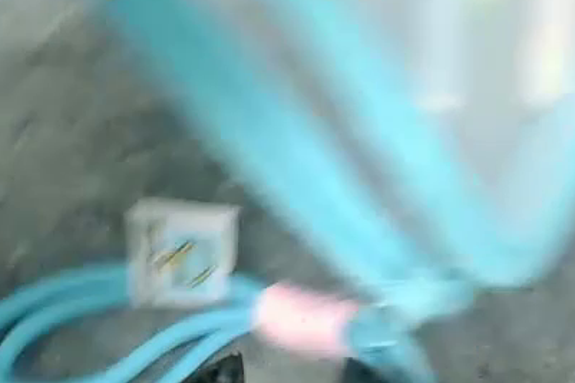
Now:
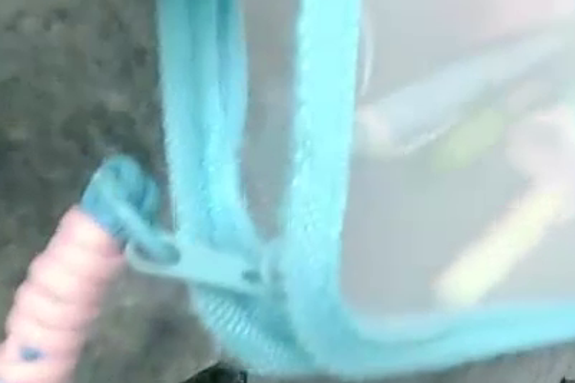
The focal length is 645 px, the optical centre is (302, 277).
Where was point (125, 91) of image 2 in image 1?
[100, 171]
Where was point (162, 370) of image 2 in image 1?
out of view
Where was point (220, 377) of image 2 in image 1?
on the gripper
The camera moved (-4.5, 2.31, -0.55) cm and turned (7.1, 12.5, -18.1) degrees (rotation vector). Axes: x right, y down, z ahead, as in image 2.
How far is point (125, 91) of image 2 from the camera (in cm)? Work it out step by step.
In image 1: (100, 171)
Lens distortion: small
With the camera's turn undone = (100, 171) rotated by (-7.1, -12.5, 18.1) degrees = (-25, 160)
Parallax in x = -25 - 125 = -150 px
Pixels from centre = -25 - 302 = -327 px
Depth = (focal length × move right - pixels from centre × move ahead) / parallax = (645 × (-4.5) - (-327) × (-0.55)) / (-150) = (-2902.5 - 179.85) / (-150) = -3082.35 / (-150) = 20.5 cm
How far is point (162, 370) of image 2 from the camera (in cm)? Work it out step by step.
In image 1: out of view, so can't triangulate
Depth by eye ≈ 19.6 cm
